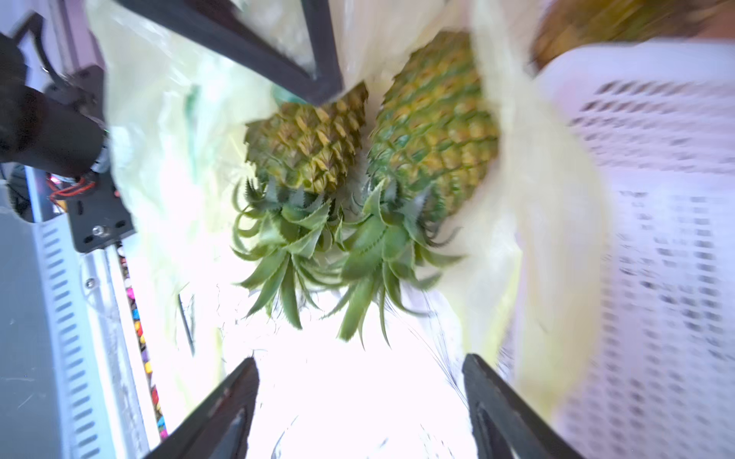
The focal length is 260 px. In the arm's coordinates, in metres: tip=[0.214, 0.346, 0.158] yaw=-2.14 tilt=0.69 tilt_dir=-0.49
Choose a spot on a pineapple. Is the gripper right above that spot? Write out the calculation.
Pineapple: at (302, 144)
Where the gripper would land: (373, 321)
Gap right in the picture: about -0.047 m
Gap up in the picture: about 0.120 m
Picture right, in the arm's axes = (cos(yaw), sin(yaw)) = (cos(-2.14), sin(-2.14)) = (-0.539, -0.842)
Picture up, in the arm's axes = (-sin(yaw), cos(yaw)) = (0.842, -0.539)
Move = gap right * picture right + gap up * picture up = -0.047 * (-0.539, -0.842) + 0.120 * (0.842, -0.539) = (0.126, -0.025) m
Target = tip + move = (0.214, 0.346) + (0.126, -0.025) = (0.340, 0.321) m
Distance to move = sqrt(0.126^2 + (-0.025)^2) = 0.128 m
Lined up (within 0.02 m)? 0.128 >= 0.02, so no
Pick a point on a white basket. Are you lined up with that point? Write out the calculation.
White basket: at (644, 99)
Where the gripper would land: (373, 321)
Gap right in the picture: about 0.186 m
Gap up in the picture: about 0.144 m
Picture right, in the arm's axes = (cos(yaw), sin(yaw)) = (cos(-2.14), sin(-2.14)) = (-0.539, -0.842)
Picture up, in the arm's axes = (-sin(yaw), cos(yaw)) = (0.842, -0.539)
Move = gap right * picture right + gap up * picture up = 0.186 * (-0.539, -0.842) + 0.144 * (0.842, -0.539) = (0.021, -0.234) m
Target = tip + move = (0.214, 0.346) + (0.021, -0.234) = (0.235, 0.112) m
Distance to move = sqrt(0.021^2 + (-0.234)^2) = 0.235 m
Lined up (within 0.02 m)? 0.235 >= 0.02, so no
